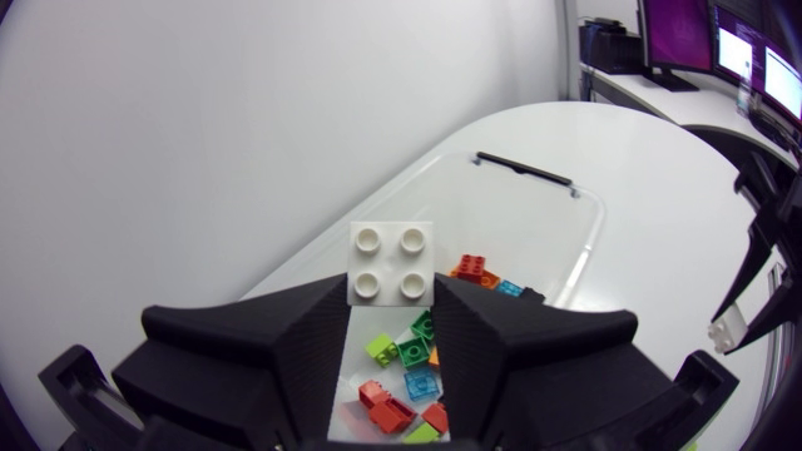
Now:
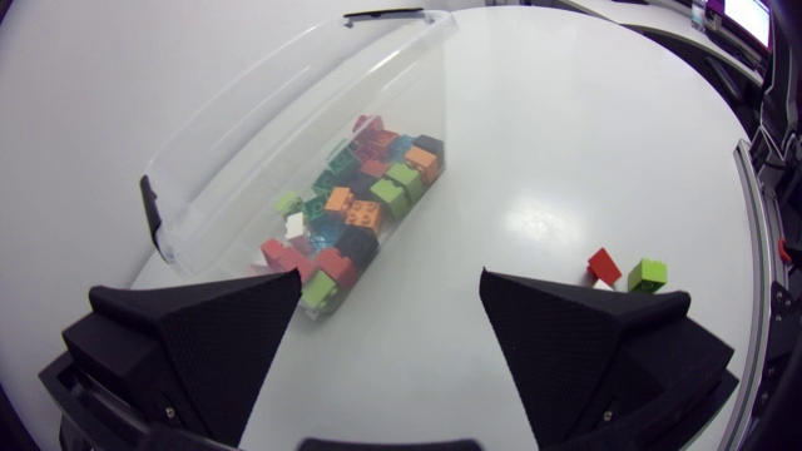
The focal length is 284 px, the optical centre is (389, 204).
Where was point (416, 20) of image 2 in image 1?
[561, 188]
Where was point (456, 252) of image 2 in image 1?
hidden
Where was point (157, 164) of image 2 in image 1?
hidden
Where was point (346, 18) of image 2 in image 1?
[479, 157]
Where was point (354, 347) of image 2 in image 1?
out of view
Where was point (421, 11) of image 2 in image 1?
[572, 186]
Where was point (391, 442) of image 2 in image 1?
out of view
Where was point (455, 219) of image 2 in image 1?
hidden
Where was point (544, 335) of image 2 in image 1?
on the gripper
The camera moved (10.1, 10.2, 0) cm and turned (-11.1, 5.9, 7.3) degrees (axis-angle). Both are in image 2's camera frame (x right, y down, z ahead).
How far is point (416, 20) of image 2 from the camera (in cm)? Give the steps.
In image 1: (561, 188)
Lens distortion: too large to triangulate
Estimated depth ≈ 23.0 cm
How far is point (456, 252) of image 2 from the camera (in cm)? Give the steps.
In image 1: hidden, so can't triangulate
Estimated depth ≈ 26.7 cm
